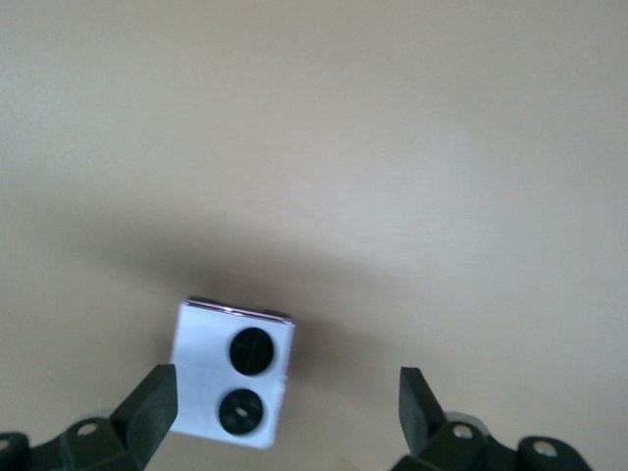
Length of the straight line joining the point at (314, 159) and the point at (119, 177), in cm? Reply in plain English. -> Measured in 3D, the distance from the point at (314, 159) to the point at (119, 177) is 13.8 cm.
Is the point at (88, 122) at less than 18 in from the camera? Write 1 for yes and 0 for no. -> 1
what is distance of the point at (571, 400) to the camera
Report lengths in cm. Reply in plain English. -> The range from the camera to the point at (571, 400) is 25.5 cm.
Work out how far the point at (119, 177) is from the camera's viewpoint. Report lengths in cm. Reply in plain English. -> The camera is separated from the point at (119, 177) by 26.5 cm.
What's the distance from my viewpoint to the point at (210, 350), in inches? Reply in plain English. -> The point at (210, 350) appears at a camera distance of 9.5 in.
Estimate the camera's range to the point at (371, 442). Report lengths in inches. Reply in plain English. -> In this image, the depth of the point at (371, 442) is roughly 10.2 in.
